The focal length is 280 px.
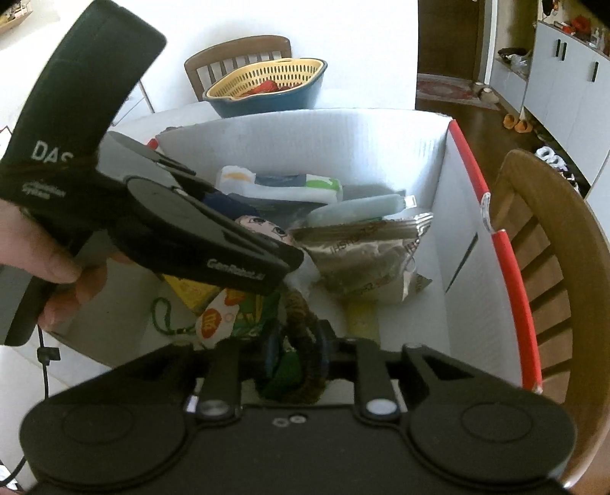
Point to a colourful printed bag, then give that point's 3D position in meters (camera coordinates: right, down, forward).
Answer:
[228,316], at (-0.048, 0.039, 0.189)

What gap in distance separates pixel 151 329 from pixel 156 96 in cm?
136.5

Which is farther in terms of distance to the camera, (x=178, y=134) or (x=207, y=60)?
(x=207, y=60)

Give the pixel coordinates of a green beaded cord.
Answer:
[167, 320]

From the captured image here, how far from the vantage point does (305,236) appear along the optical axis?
0.612 feet

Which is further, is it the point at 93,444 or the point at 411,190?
the point at 411,190

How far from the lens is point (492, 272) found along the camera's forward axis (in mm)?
128

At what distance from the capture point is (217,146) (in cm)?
24.3

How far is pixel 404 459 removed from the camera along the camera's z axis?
0.040 metres

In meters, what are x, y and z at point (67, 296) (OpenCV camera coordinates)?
(-0.117, 0.019, 0.107)

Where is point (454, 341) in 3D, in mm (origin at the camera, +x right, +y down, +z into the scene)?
(115, 60, 181)

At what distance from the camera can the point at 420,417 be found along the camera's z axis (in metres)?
0.050

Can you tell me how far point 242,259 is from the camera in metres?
0.112

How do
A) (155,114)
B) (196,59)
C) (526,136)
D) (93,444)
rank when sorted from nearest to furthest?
(93,444)
(155,114)
(196,59)
(526,136)

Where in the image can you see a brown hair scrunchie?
[300, 342]

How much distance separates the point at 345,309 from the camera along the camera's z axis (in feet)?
0.691

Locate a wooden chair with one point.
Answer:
(549, 274)

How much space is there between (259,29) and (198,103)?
678 mm

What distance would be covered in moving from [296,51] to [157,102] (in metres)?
0.732

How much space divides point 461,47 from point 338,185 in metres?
2.895

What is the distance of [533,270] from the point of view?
0.310m
